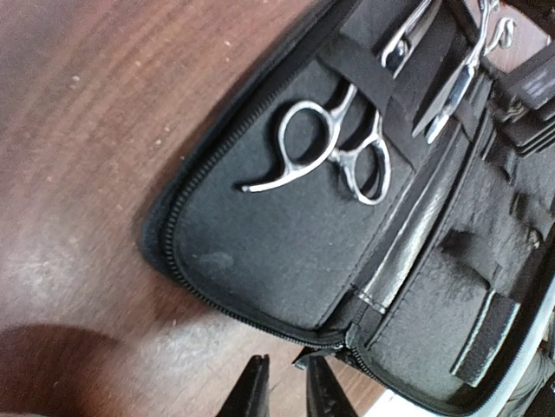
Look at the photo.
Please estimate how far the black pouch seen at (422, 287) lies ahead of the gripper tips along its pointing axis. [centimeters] ~6.7 cm
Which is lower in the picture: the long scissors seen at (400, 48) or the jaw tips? the jaw tips
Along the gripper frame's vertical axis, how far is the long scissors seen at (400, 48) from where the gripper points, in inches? 4.5 in up
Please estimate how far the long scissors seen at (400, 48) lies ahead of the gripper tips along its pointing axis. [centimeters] ~8.1 cm
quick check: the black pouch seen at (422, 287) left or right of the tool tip right
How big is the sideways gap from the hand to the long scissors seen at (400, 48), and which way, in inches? 2.2 in right
